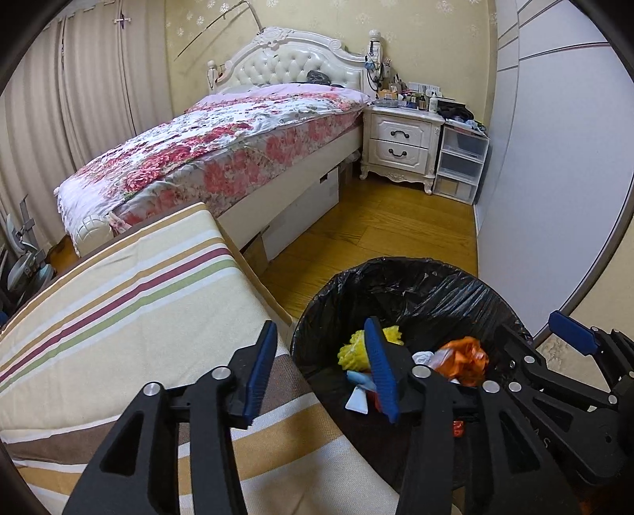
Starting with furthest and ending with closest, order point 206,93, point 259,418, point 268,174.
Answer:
1. point 206,93
2. point 268,174
3. point 259,418

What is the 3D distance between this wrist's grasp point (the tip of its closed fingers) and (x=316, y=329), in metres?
0.128

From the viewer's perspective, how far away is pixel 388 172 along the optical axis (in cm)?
158.1

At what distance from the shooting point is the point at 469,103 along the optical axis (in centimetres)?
127.3

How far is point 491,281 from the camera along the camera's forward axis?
2.549 ft

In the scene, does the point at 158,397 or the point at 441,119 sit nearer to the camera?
the point at 158,397

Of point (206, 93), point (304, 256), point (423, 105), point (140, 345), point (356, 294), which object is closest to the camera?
point (140, 345)

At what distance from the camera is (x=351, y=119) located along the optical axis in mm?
1269

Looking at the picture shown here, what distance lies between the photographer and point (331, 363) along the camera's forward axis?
0.268m

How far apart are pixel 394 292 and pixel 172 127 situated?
144.8 centimetres

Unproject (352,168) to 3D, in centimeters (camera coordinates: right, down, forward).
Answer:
(23.9, -71.8, 168.8)

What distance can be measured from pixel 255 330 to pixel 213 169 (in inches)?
23.45

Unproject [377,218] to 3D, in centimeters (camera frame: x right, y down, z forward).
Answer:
(33.0, -27.1, 134.9)

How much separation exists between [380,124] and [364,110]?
13.9cm

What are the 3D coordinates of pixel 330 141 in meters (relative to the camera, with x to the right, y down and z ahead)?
(0.052, -0.641, 1.132)

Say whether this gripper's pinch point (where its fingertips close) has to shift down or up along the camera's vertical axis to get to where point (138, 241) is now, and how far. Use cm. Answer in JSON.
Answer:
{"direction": "up", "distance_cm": 6.5}

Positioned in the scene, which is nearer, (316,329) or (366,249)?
(316,329)

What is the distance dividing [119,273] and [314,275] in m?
0.880

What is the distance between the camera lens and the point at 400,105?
4.554 ft

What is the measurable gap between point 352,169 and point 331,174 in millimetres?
448

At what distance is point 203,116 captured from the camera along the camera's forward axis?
1197 millimetres

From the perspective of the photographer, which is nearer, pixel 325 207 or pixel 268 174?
pixel 268 174

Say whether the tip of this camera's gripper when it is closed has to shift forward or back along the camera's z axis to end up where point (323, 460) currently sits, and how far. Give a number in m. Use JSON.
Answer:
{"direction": "back", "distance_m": 0.035}

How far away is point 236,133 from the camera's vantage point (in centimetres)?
66.1

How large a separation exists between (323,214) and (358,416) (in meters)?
1.245

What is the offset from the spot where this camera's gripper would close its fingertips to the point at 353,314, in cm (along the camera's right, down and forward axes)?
(4.1, 2.5, 16.2)

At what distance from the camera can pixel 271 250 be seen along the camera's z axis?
109.3 centimetres
